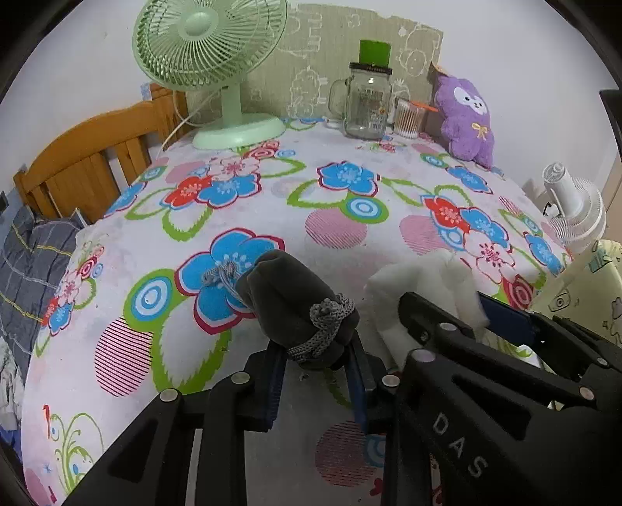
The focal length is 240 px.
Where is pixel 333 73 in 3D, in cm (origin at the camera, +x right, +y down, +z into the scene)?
(4.3, -41.6, 37.4)

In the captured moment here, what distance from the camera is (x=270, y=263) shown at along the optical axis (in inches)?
3.66

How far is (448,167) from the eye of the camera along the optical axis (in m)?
0.326

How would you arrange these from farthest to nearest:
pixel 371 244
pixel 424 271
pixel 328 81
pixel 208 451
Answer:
pixel 328 81 > pixel 371 244 > pixel 424 271 > pixel 208 451

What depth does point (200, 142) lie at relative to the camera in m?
0.332

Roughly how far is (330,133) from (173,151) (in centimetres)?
28.7

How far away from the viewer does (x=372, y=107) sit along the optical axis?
31.7cm

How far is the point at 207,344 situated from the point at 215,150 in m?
0.320

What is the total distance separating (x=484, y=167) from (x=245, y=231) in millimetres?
483

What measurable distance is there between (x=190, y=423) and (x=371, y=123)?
430mm

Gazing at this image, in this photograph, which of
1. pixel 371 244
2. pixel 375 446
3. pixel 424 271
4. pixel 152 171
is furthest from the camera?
pixel 152 171

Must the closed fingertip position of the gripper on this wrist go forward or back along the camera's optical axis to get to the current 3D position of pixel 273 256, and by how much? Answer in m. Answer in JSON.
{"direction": "back", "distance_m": 0.031}

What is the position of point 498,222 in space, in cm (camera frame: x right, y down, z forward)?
(23.8, -6.4, 23.5)

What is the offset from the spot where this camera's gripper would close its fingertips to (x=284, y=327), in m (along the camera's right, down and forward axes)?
(-0.011, -0.013, -0.040)

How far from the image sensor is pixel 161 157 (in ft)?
1.063

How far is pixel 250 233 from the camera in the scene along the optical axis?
0.197 m

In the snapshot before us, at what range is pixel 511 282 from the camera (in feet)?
0.565

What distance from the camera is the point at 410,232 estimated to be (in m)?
0.206

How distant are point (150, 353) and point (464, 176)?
1.483ft

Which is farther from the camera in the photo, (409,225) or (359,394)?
(409,225)

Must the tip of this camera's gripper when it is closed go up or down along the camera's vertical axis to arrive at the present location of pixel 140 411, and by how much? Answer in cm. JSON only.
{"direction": "down", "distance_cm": 5.0}

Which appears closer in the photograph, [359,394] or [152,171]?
[359,394]

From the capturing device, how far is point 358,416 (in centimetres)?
6.9

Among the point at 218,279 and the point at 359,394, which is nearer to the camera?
the point at 359,394

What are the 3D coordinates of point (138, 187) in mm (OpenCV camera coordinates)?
(-249, -121, 259)

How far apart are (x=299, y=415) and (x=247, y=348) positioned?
0.050 meters

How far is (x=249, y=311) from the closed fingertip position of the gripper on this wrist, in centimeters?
4.6
